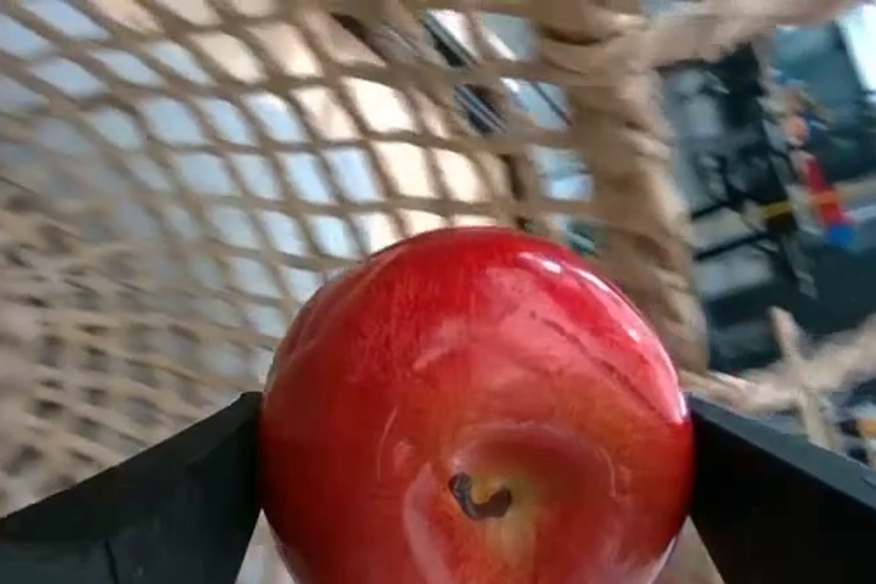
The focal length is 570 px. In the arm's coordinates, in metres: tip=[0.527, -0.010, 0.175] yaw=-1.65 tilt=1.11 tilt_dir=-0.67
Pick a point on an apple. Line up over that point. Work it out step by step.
Apple: pixel (479, 453)
Going straight down, the gripper lands at: (478, 413)
Gap right in the image ≈ -0.019 m
Gap up in the image ≈ -0.013 m
Image right, in the arm's axes = (cos(yaw), sin(yaw)) = (cos(-1.65), sin(-1.65)) = (-0.079, -0.997)
Image up, in the arm's axes = (-sin(yaw), cos(yaw)) = (0.997, -0.079)
Move = gap right × image right + gap up × image up = -0.019 × (-0.079, -0.997) + (-0.013) × (0.997, -0.079) = (-0.011, 0.020) m
Target = tip + move = (0.527, -0.010) + (-0.011, 0.020) = (0.516, 0.010) m
Length of the move = √((-0.011)² + 0.020²) = 0.023 m
Lined up before the move (within 0.02 m)? 0.023 ≥ 0.02, so no
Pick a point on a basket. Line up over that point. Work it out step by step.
Basket: pixel (149, 156)
Going straight down, the gripper lands at: (478, 413)
Gap right in the image ≈ -0.030 m
Gap up in the image ≈ 0.134 m
Image right, in the arm's axes = (cos(yaw), sin(yaw)) = (cos(-1.65), sin(-1.65)) = (-0.079, -0.997)
Image up, in the arm's axes = (-sin(yaw), cos(yaw)) = (0.997, -0.079)
Move = gap right × image right + gap up × image up = -0.030 × (-0.079, -0.997) + 0.134 × (0.997, -0.079) = (0.136, 0.019) m
Target = tip + move = (0.527, -0.010) + (0.136, 0.019) = (0.663, 0.009) m
Length of the move = √(0.136² + 0.019²) = 0.137 m
Lined up before the move (within 0.02 m)? 0.137 ≥ 0.02, so no
